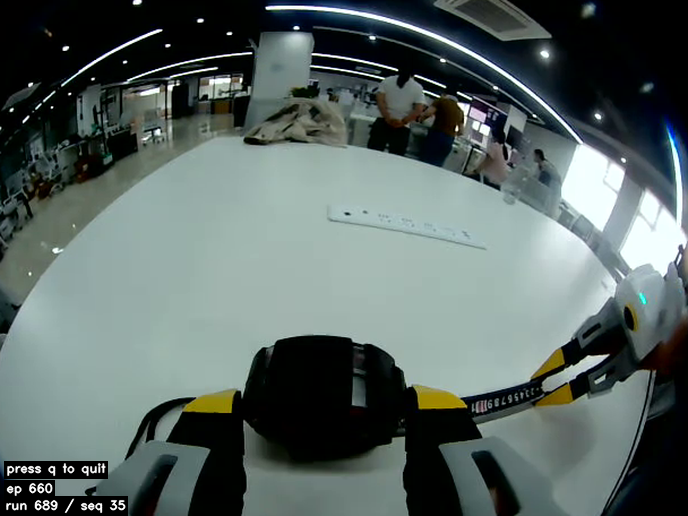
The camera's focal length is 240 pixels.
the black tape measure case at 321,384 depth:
82 millimeters
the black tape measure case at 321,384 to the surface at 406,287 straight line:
201 millimeters
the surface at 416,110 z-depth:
1998 millimeters
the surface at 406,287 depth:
266 millimeters
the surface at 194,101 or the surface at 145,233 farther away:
the surface at 194,101
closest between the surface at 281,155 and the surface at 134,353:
the surface at 134,353
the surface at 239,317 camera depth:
194 millimeters
